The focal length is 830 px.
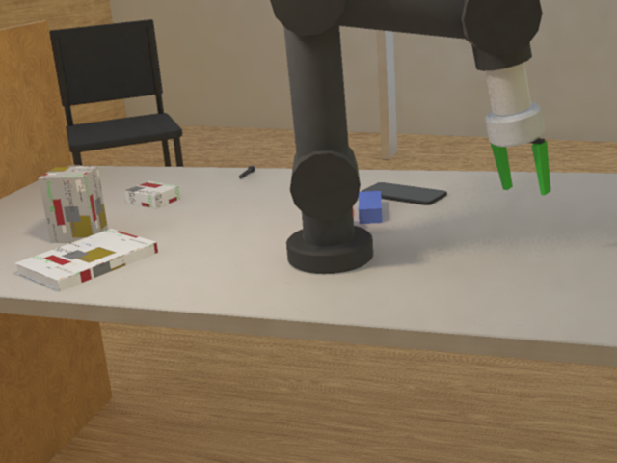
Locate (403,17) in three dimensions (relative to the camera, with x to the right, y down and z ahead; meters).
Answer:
(0.128, -0.289, 1.126)

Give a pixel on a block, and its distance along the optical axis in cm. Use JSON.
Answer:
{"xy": [369, 207], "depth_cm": 142.7}

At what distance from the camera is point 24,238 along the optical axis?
58.63 inches

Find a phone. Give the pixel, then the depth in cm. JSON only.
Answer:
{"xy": [407, 193], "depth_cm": 154.9}

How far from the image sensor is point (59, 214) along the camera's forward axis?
143.2cm

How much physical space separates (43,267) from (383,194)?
628mm

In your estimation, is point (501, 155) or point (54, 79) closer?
point (501, 155)

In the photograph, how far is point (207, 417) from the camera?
82.32 inches

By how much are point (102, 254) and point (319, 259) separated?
36.5 cm

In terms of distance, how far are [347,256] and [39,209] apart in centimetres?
74.3

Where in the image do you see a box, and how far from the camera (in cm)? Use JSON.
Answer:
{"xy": [152, 195], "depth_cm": 159.2}

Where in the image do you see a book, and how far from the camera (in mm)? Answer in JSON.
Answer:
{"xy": [86, 258], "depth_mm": 1314}

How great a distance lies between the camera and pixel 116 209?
1.615 meters

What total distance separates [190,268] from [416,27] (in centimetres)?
49.9

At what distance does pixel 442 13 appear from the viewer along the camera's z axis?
1.119 metres

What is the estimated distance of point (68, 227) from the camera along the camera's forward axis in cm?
143.8

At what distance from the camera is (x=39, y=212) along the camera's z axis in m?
1.635

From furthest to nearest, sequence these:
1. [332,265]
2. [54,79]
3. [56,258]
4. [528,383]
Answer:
[528,383], [54,79], [56,258], [332,265]

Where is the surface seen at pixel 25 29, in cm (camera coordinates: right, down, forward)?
(-62.4, -44.5, 180.7)

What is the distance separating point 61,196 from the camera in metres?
1.420

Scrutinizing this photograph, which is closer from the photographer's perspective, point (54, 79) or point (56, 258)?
point (56, 258)
